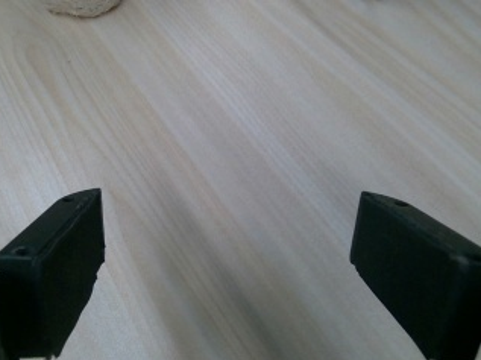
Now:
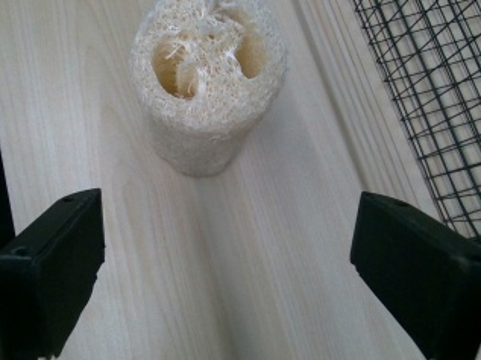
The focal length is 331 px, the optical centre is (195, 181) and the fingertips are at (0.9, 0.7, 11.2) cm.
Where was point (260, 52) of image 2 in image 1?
out of view
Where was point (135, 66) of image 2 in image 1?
out of view
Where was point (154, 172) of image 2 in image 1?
[53, 29]
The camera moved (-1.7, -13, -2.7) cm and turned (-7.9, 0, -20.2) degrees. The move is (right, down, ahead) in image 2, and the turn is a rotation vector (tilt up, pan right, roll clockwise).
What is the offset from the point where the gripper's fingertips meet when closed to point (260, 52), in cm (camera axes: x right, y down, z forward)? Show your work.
In image 1: out of view, so can't triangulate
Depth by eye ~ 12.8 cm
Right of the camera = (x - centre x) * depth / focal length = (260 - 195) * 12.8 / 331 = 2.5 cm
Down from the camera = (y - centre y) * depth / focal length = (52 - 181) * 12.8 / 331 = -5.0 cm
From the fingertips = (right, down, depth) - fingertips = (2.5, -5.0, 12.8) - (0.9, 0.7, 11.2) = (1.6, -5.7, 1.6) cm
Between the fingers? no
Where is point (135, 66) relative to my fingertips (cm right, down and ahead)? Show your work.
In image 1: out of view, so can't triangulate
Depth by eye ~ 12.8 cm
Right of the camera = (x - centre x) * depth / focal length = (135 - 195) * 12.8 / 331 = -2.3 cm
Down from the camera = (y - centre y) * depth / focal length = (66 - 181) * 12.8 / 331 = -4.4 cm
From the fingertips = (right, down, depth) - fingertips = (-2.3, -4.4, 12.8) - (0.9, 0.7, 11.2) = (-3.2, -5.1, 1.6) cm
Between the fingers? no
